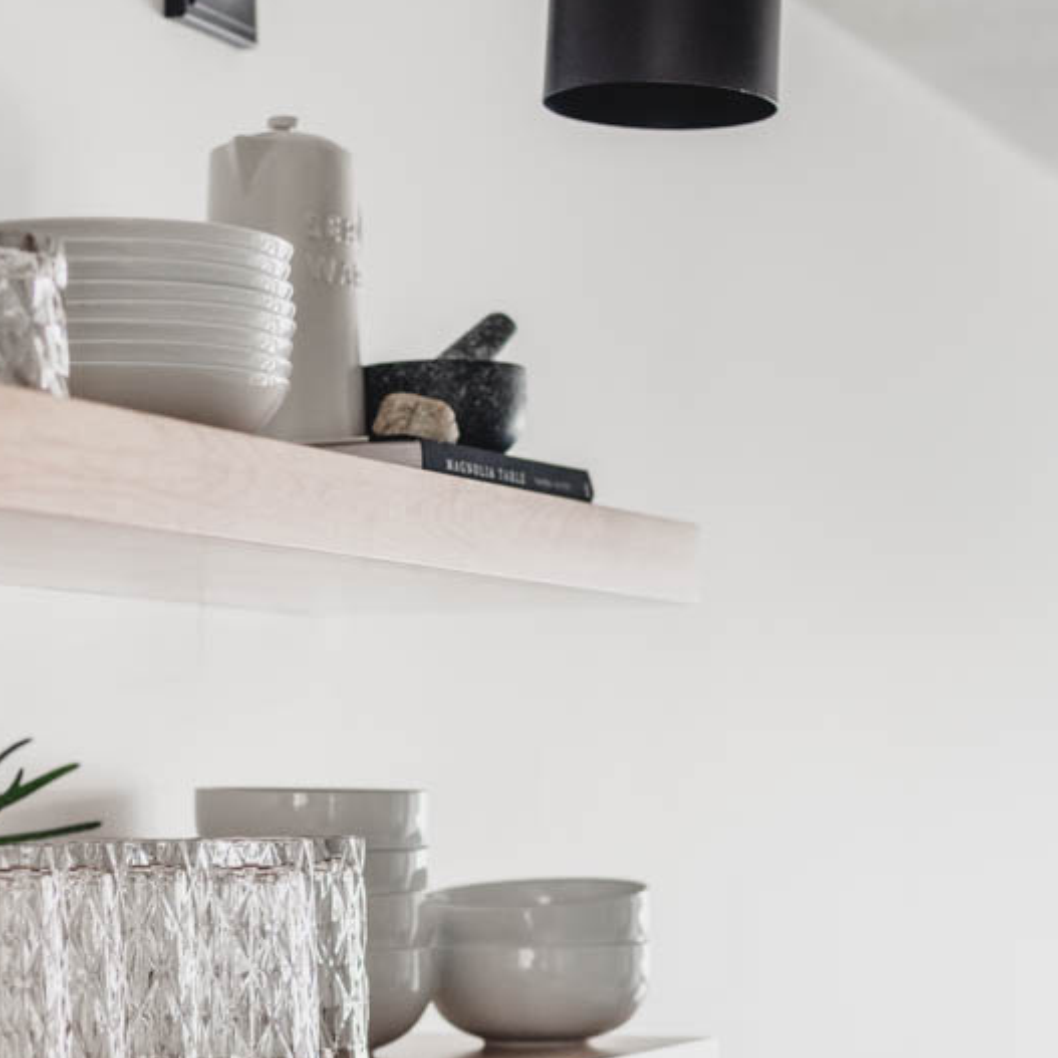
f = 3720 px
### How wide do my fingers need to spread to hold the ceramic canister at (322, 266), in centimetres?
10.3 centimetres.

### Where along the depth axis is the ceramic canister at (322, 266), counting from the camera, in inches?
102.3 inches.

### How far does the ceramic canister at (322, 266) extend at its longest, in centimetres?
23.0 centimetres.

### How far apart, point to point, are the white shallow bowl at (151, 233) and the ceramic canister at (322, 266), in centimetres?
33.2 centimetres.

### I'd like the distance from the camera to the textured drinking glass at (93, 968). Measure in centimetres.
230.3 centimetres.

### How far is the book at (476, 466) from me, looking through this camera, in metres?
2.514 metres.

